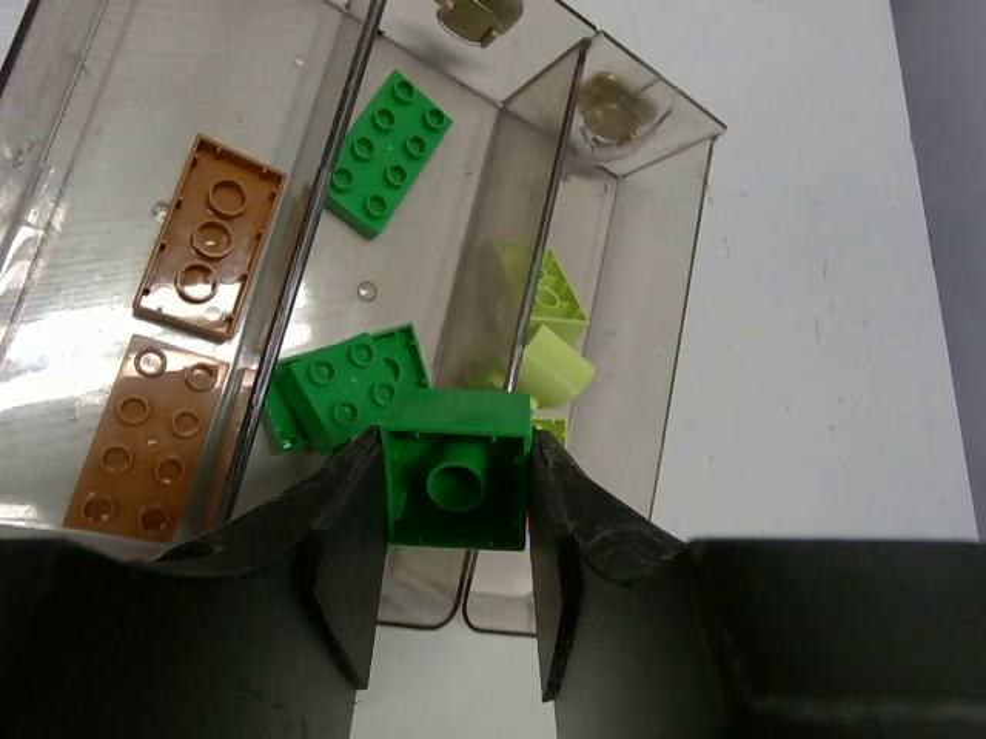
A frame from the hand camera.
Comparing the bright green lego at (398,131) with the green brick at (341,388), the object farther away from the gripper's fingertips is the bright green lego.
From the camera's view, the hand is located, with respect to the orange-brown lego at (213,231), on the right.
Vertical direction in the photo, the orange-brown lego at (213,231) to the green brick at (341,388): down.
